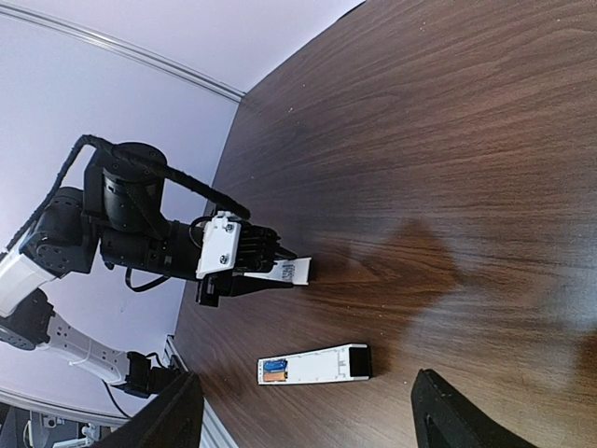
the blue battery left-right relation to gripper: left
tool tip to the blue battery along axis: 161 mm
